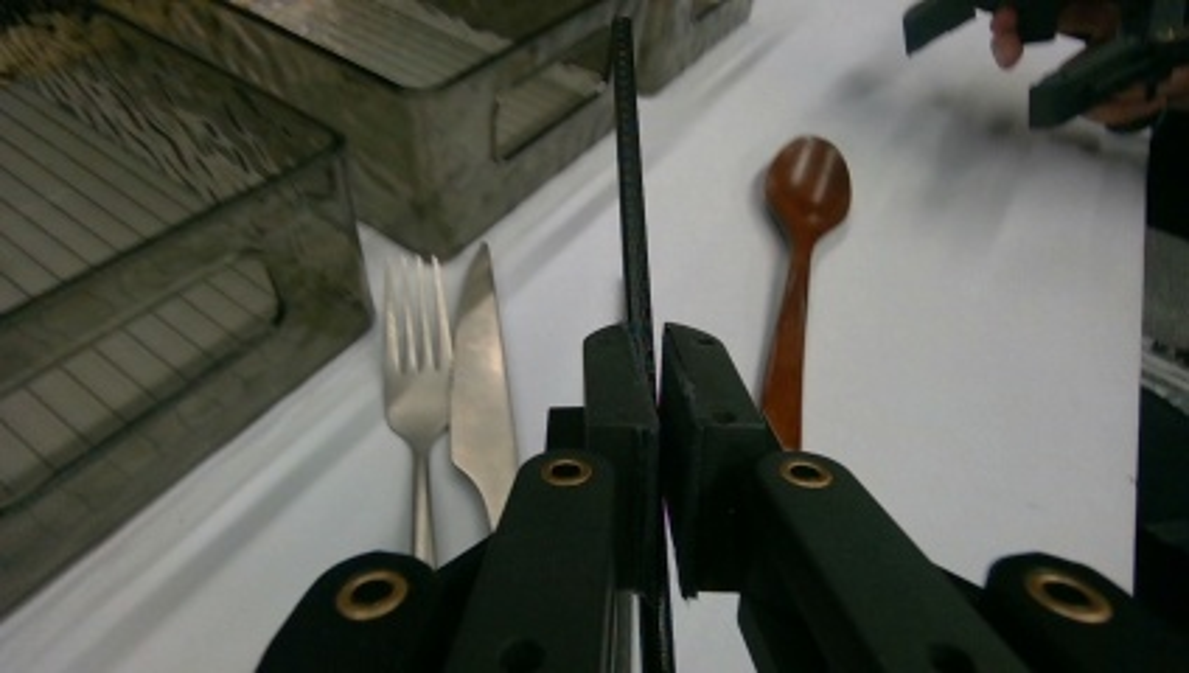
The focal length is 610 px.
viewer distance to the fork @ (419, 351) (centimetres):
22.1
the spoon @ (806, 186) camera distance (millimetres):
282
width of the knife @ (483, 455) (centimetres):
1.8
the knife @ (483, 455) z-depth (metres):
0.196
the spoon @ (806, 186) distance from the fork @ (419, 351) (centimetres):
18.9
